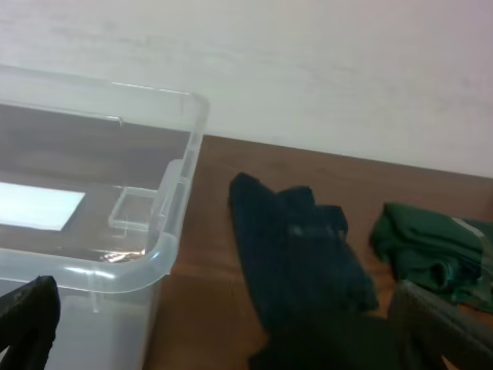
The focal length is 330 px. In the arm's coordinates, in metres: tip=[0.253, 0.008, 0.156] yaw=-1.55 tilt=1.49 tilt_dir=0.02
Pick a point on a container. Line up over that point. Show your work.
Container: pixel (25, 130)
Going straight down, the gripper lands: below the picture
Gap right in the picture ≈ -0.230 m
Gap up in the picture ≈ 0.301 m
Picture right, in the arm's axes = (cos(yaw), sin(yaw)) = (cos(-1.55), sin(-1.55)) = (0.021, -1.000)
Picture up, in the arm's axes = (-sin(yaw), cos(yaw)) = (1.000, 0.021)
Move = gap right · picture right + gap up · picture up = -0.230 · (0.021, -1.000) + 0.301 · (1.000, 0.021) = (0.296, 0.236) m
Goal = tip + move = (0.253, 0.008) + (0.296, 0.236) = (0.549, 0.244) m
Distance to move = √(0.296² + 0.236²) = 0.379 m
Lined up before the move (within 0.02 m)? 0.379 ≥ 0.02, so no
